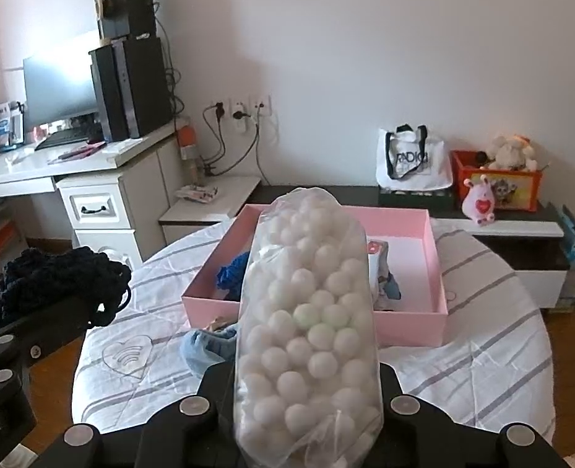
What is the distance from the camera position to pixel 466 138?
142.0cm

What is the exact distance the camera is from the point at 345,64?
54.59 inches

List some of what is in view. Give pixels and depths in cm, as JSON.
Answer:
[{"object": "light blue sock", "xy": [208, 349], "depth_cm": 33.4}]

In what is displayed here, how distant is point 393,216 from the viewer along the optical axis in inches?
22.62

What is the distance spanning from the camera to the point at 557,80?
1.202 metres

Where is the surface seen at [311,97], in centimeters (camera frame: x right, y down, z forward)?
(9.3, -55.2, 147.5)

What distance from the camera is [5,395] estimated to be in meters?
0.084

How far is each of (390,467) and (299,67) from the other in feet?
5.041

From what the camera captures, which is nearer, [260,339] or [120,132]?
[260,339]

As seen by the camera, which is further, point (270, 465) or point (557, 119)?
point (557, 119)

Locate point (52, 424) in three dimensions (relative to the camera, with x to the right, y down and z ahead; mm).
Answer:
(-876, 702, 1094)

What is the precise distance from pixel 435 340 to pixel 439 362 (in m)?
0.026

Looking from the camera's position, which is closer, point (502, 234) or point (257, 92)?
point (502, 234)

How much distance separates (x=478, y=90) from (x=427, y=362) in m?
1.345

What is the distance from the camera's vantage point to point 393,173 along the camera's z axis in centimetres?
142.3

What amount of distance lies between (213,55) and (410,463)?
163.7 centimetres

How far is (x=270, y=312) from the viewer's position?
80 mm

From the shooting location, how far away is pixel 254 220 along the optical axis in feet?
2.079
